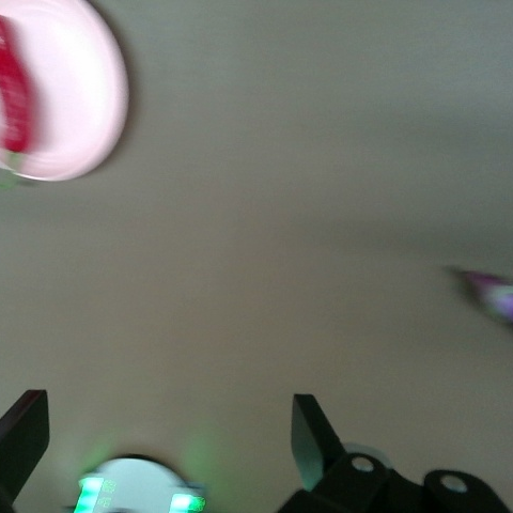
[request] In a list sorted by increasing x-coordinate, would an object exactly at the image centre come before or after the pale pink round plate at (68,50)?
[reply] after
[request] Scanning this image left to right, as in English, would you reach the pale pink round plate at (68,50) before or after the centre?
[reply] before
